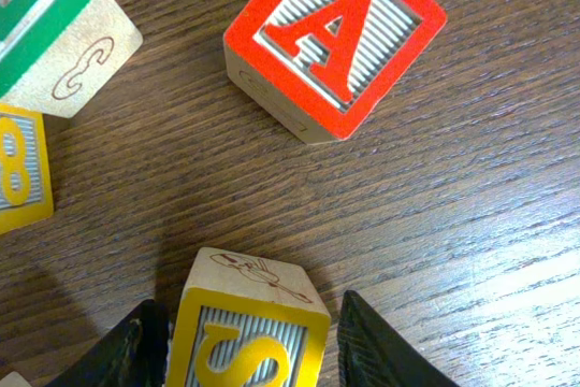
The gap between the jaw tips and the cube at (252, 326) is about 1 inch.
